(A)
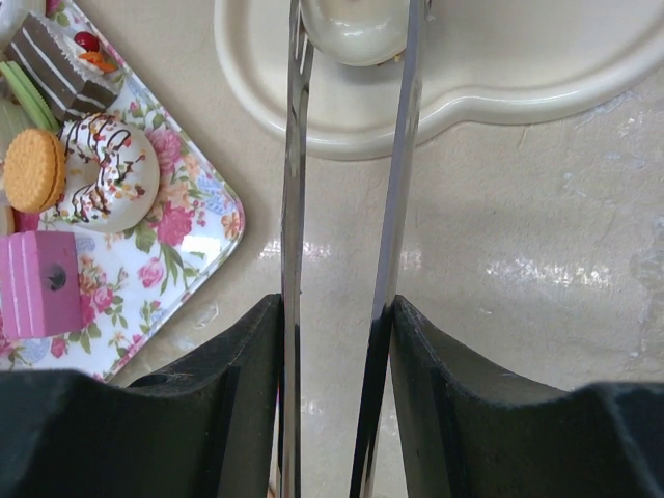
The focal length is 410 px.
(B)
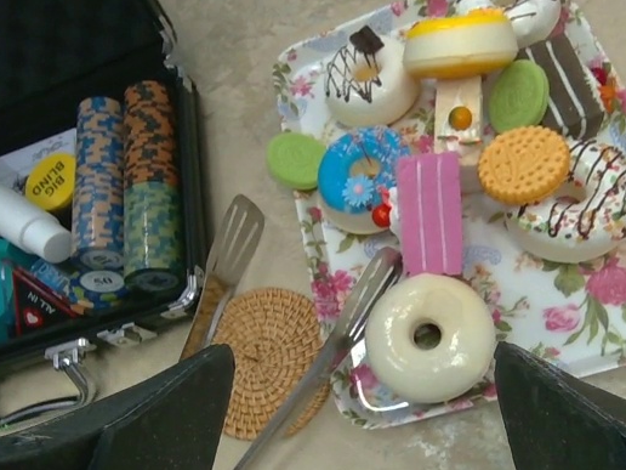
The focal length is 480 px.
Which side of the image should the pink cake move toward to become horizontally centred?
Left.
